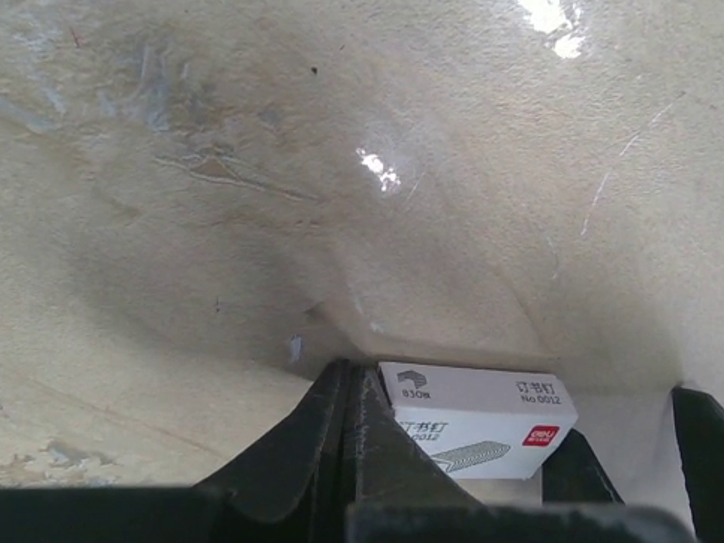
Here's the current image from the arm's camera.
Query: What distance separates the surface at (50,160) from the camera, in inches? No need to be exact.
Result: 4
Query: What distance separates the surface at (352,462) from the camera, in inches? No need to be exact.
Result: 3
Query: What distance separates the surface at (26,35) from the camera, in inches? No need to be exact.
Result: 4
Query: What distance separates the surface at (654,464) from the camera, in inches? No need to be exact.
Result: 8
Query: What distance separates the surface at (667,163) from the camera, in inches? No need to be exact.
Result: 5
Query: What distance separates the surface at (290,398) from the camera, in inches? No need to be exact.
Result: 6
